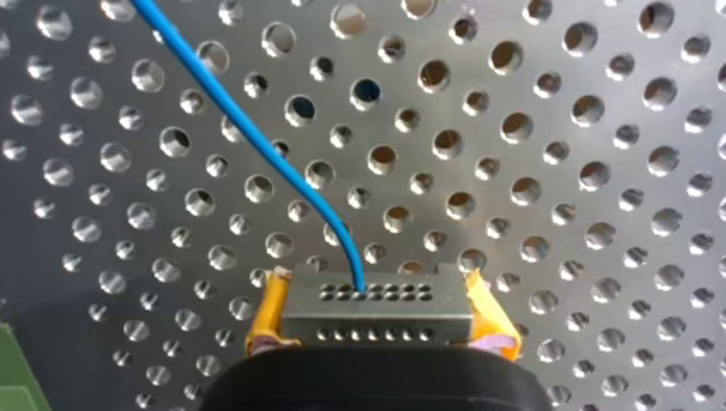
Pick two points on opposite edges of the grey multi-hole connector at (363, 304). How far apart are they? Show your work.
Physical size ≈ 3.9 cm
Edges: (284, 305), (467, 303)
Apparent size = √((467 − 284)² + (305 − 303)²) = 183 px
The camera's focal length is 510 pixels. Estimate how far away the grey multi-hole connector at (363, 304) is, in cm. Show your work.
Distance from the camera = focal length × physical size / apparent size = 510 × 3.9 / 183 = 10.9 cm
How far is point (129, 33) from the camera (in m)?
0.146
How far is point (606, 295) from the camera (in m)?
0.173
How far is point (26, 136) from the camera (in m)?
0.159
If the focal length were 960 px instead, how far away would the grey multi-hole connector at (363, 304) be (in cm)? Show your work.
Distance from the camera = focal length × physical size / apparent size = 960 × 3.9 / 183 = 20.5 cm
